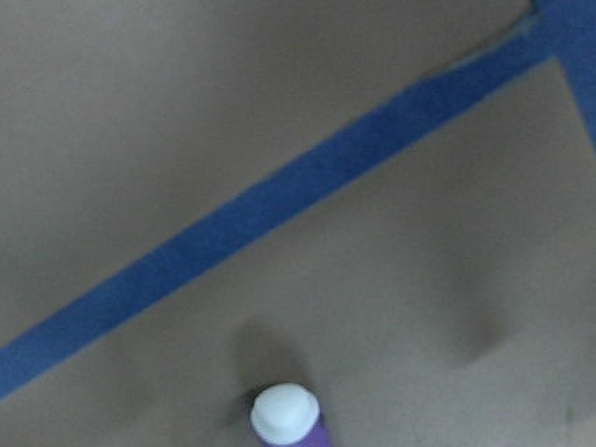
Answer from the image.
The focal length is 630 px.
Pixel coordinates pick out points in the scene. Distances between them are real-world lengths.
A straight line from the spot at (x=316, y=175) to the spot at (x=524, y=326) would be 2.4 inches long.
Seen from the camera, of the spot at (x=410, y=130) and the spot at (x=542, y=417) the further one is the spot at (x=542, y=417).
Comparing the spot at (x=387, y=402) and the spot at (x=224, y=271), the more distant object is the spot at (x=387, y=402).
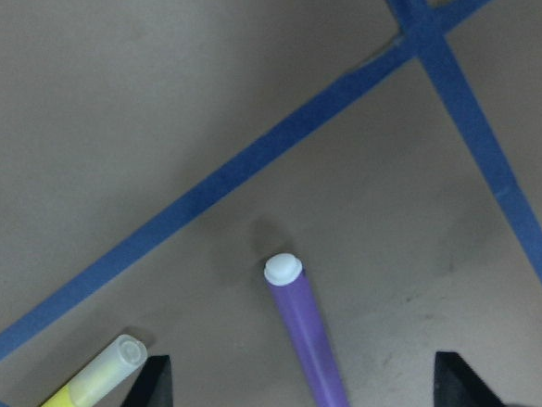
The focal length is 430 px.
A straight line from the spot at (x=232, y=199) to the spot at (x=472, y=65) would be 3.7 inches long.
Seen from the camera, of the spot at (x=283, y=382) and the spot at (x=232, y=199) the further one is the spot at (x=283, y=382).
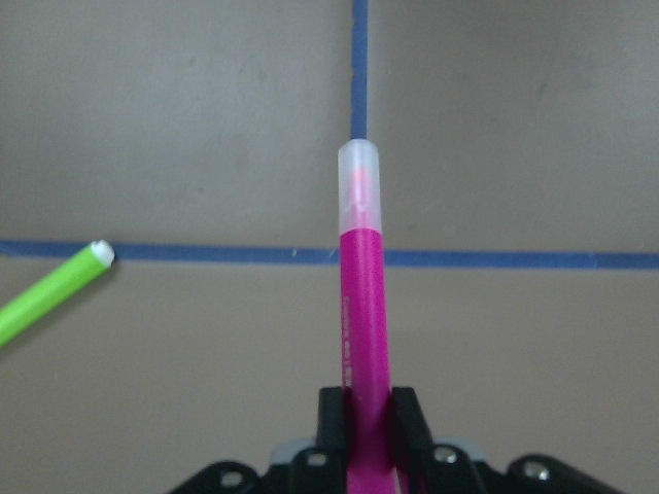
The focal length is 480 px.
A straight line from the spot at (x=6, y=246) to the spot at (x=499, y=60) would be 12.4 inches long.
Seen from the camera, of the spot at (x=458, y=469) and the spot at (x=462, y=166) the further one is the spot at (x=462, y=166).
